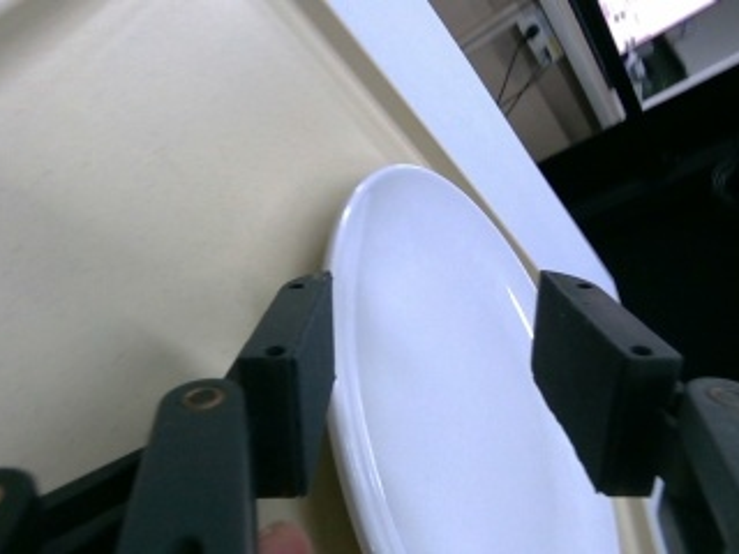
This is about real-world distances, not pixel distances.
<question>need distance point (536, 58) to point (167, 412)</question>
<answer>1462 mm</answer>
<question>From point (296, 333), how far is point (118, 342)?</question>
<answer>42 mm</answer>
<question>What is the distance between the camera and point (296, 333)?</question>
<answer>78 mm</answer>
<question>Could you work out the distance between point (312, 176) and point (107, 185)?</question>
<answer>74 mm</answer>
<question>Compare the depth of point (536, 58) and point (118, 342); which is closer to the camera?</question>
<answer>point (118, 342)</answer>
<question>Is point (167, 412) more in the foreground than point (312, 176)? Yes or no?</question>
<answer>yes</answer>
